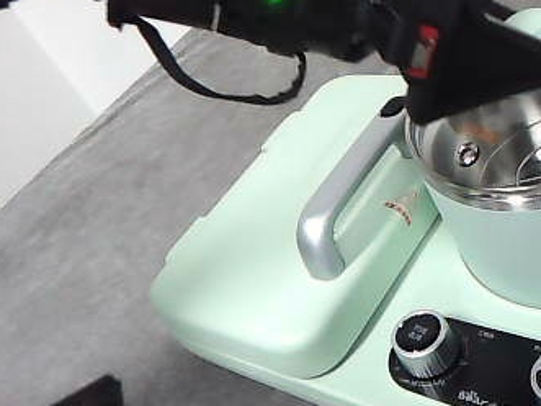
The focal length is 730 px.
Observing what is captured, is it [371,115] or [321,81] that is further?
[321,81]

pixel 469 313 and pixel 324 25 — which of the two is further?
pixel 469 313

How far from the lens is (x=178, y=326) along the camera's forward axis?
0.50 meters

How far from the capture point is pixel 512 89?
1.166ft

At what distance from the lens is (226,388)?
542 mm

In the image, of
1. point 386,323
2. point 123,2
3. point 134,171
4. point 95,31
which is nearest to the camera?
point 123,2

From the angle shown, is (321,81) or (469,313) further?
(321,81)

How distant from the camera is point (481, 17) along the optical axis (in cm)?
33.4

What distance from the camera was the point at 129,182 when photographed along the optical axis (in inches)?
33.31

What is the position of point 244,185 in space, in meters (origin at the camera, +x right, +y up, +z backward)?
(-0.019, 0.013, -0.565)

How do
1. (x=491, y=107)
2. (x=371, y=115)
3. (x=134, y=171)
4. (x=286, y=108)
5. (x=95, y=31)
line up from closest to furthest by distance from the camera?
(x=491, y=107) → (x=371, y=115) → (x=286, y=108) → (x=134, y=171) → (x=95, y=31)

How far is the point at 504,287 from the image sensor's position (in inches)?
15.68

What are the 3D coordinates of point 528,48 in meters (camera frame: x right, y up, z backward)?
(0.123, 0.074, -0.342)

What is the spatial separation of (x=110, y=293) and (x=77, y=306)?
0.113 feet

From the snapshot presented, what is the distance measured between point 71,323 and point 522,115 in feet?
1.53

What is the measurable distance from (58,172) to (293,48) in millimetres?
660

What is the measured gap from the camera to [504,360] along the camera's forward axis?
376 mm

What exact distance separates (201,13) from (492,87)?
0.14m

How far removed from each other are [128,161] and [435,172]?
0.57 m

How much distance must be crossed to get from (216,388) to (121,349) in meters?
0.12

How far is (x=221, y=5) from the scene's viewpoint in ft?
1.10

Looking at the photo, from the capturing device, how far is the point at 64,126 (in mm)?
1635

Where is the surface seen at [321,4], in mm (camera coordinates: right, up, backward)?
(23, 89, -332)
